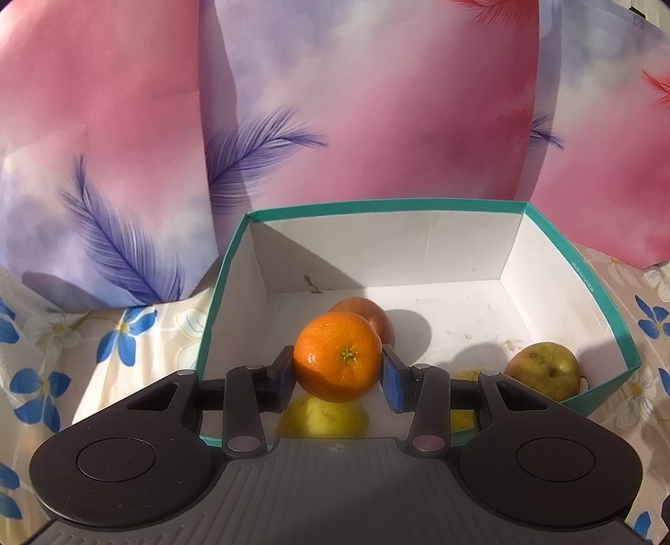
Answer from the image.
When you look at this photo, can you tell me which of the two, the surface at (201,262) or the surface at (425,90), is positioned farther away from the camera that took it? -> Looks like the surface at (201,262).
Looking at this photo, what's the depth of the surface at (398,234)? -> I'd say 298 mm.
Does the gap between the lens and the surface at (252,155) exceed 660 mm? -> No.
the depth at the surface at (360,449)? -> I'd estimate 62 mm.
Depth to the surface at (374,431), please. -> Depth: 227 mm.
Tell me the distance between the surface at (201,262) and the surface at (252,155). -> They're about 130 mm apart.
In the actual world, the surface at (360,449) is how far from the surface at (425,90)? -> approx 313 mm
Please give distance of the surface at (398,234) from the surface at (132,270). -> Straight line: 298 mm.
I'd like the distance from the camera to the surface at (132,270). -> Around 309 mm.
